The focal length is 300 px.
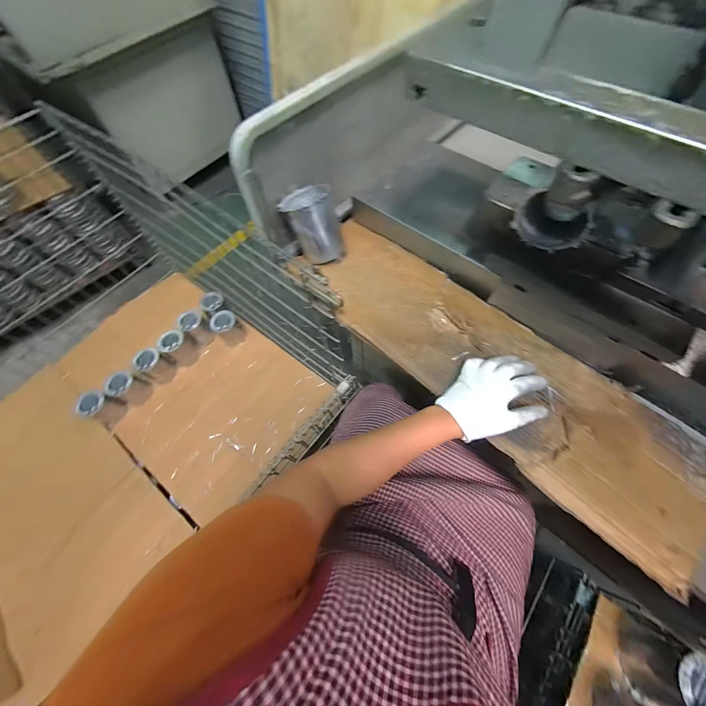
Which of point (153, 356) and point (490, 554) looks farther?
point (153, 356)

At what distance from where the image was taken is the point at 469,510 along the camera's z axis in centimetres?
53.9

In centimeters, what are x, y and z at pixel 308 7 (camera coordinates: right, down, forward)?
(-18.2, -142.6, 123.6)

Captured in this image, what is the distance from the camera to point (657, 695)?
488mm

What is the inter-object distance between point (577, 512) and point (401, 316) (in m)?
0.372

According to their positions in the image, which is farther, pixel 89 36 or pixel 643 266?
pixel 89 36

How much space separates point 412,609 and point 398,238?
0.581 meters

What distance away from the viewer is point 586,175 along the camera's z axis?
0.272 metres

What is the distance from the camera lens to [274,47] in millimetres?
1382

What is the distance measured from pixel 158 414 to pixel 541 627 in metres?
1.187

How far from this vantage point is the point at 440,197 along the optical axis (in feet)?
1.907

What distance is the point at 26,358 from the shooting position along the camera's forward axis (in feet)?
4.327

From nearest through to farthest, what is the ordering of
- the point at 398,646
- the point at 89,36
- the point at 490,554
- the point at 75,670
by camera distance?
the point at 75,670 → the point at 398,646 → the point at 490,554 → the point at 89,36

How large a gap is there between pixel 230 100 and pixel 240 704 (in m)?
2.265

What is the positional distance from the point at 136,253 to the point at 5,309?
0.603 meters

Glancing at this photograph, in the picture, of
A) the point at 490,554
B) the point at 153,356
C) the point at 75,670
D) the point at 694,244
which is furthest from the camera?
the point at 153,356

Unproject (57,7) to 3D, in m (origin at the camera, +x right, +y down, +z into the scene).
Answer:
(-1.059, -1.239, 1.076)

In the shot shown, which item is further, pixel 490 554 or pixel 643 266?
pixel 490 554

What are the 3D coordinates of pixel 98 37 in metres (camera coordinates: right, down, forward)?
(-1.025, -1.269, 1.207)

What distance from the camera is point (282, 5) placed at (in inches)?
48.96

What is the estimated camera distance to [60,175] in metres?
1.053

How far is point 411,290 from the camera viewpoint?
0.565 m

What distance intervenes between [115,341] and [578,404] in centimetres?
146.1
